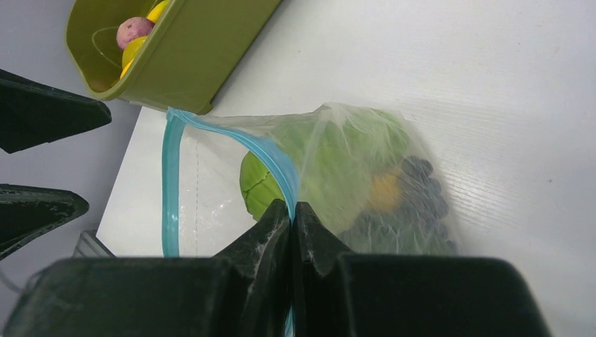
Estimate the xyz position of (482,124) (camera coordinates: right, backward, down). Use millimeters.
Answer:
(199, -321, -45)

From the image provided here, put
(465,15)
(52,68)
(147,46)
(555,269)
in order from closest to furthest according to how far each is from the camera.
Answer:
(555,269) → (465,15) → (147,46) → (52,68)

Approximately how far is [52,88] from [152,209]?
43.3 centimetres

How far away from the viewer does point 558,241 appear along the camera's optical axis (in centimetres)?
27.4

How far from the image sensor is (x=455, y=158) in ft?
1.080

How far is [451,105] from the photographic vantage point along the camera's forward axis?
13.40 inches

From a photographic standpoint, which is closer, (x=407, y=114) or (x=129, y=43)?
(x=407, y=114)

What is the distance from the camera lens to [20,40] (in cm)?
51.3

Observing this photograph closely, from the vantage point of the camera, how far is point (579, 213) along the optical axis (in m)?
0.270

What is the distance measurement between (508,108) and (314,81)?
0.241m

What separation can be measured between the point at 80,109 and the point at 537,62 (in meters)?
0.408

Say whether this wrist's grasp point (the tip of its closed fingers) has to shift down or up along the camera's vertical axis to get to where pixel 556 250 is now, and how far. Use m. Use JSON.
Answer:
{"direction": "down", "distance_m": 0.058}

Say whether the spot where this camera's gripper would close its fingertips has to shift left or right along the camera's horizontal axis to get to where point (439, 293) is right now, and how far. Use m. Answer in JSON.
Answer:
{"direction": "right", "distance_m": 0.018}

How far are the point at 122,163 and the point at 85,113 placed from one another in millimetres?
529

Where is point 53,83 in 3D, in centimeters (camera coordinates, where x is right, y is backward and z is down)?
(-45.4, -56.3, -15.7)

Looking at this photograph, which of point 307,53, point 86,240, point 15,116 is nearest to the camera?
point 15,116

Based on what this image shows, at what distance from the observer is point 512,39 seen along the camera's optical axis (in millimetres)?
320

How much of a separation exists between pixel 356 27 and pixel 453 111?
18.1 cm

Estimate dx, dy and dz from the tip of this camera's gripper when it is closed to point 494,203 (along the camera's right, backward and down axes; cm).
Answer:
(20.4, -15.5, 1.8)

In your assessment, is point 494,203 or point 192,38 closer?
point 494,203

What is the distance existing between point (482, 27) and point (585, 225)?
226 millimetres

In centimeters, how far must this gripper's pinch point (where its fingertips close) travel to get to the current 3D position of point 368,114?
26.3

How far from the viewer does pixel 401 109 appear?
0.368 m

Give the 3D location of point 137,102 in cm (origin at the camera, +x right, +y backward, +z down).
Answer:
(-23.3, -44.4, -9.6)

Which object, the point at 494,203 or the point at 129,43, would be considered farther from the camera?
the point at 129,43

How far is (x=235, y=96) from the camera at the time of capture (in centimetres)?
51.7

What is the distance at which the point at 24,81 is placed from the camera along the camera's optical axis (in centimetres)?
18.4
